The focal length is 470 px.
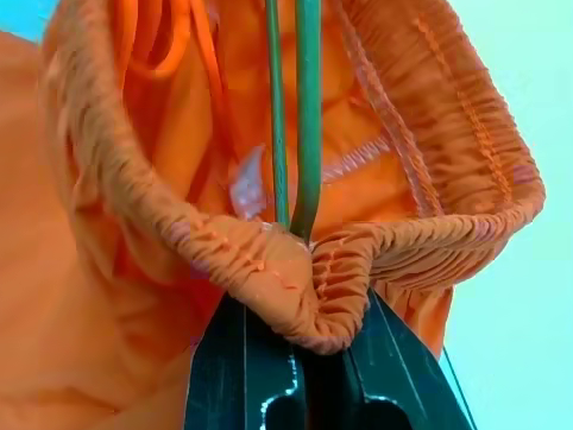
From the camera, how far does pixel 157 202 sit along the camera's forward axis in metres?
0.065

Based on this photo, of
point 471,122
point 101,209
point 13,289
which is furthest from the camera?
point 13,289

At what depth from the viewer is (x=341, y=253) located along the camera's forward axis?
0.231 feet

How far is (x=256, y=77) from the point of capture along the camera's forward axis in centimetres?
14.8

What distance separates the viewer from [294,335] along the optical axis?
6.3cm

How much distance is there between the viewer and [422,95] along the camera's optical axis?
0.138 meters

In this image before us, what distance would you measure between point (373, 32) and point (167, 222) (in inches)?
4.25

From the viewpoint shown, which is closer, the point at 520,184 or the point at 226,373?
the point at 226,373

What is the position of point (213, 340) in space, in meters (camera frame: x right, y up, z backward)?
(-0.010, -0.017, -0.064)

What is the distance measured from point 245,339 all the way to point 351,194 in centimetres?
7.9

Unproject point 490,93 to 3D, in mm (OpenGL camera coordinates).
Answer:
(55, 33, -131)

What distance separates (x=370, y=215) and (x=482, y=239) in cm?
4.1

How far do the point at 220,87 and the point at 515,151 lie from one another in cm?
8.4

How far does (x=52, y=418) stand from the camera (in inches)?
6.66

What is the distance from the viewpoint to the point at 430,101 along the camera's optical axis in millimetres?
136

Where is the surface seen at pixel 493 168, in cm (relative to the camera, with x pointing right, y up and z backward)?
(5.2, 1.2, -12.2)

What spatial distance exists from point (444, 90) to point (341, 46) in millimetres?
35

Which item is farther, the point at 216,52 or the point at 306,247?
the point at 216,52

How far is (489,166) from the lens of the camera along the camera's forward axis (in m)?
0.122

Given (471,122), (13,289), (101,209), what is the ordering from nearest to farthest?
1. (101,209)
2. (471,122)
3. (13,289)

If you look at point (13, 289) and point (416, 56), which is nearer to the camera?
point (416, 56)

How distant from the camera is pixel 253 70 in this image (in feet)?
0.485

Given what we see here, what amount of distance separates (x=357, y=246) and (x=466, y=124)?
0.075 meters
